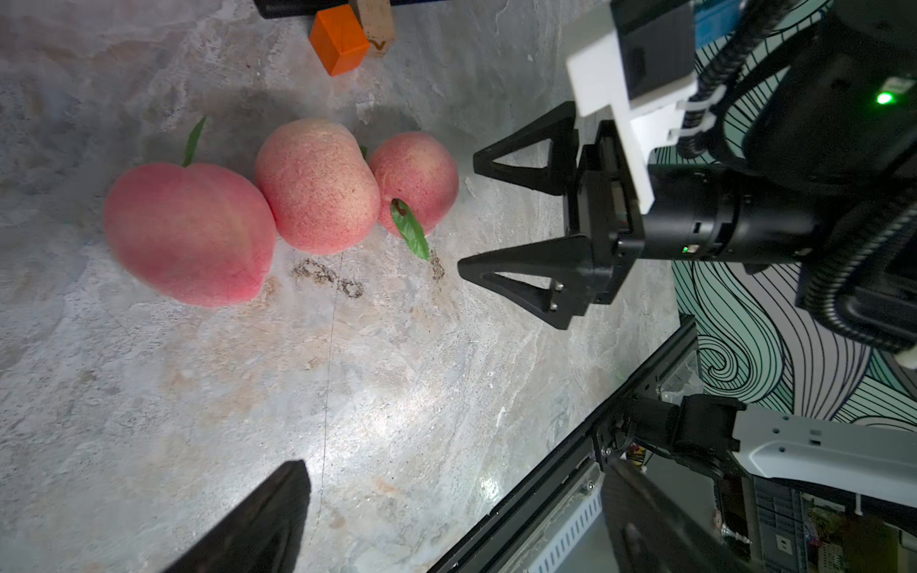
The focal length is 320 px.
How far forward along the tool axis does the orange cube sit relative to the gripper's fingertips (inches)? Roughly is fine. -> about 9 inches
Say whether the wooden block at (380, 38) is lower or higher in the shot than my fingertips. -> higher
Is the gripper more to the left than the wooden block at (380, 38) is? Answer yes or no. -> no
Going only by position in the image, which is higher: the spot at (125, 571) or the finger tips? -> the finger tips
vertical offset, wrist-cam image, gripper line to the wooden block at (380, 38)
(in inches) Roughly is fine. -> up 6 inches
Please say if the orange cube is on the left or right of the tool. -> left
